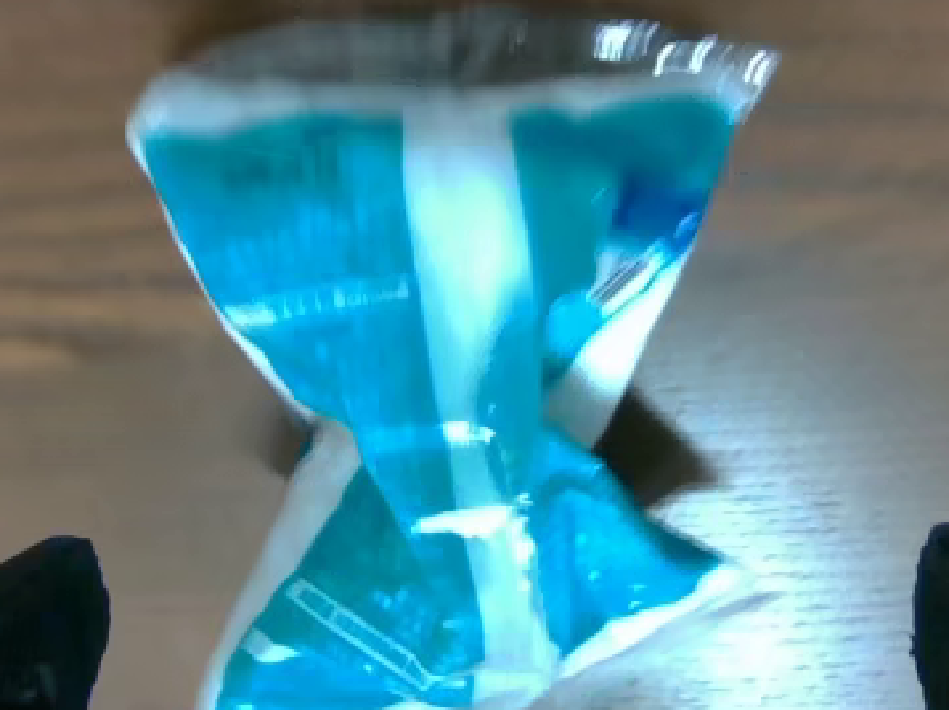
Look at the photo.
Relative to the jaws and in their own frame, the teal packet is zero centimetres to the left, three centimetres up and seven centimetres forward.
